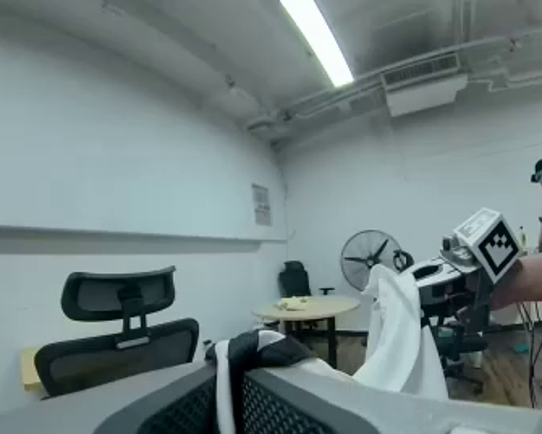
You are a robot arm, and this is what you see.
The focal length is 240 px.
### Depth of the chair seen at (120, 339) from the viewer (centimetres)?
About 53.1cm

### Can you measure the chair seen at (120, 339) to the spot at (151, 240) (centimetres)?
About 156.3cm

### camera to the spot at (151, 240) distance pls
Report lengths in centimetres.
About 195.1cm

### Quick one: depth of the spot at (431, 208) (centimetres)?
About 298.8cm

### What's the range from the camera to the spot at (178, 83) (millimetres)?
About 2360mm

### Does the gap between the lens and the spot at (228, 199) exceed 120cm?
Yep

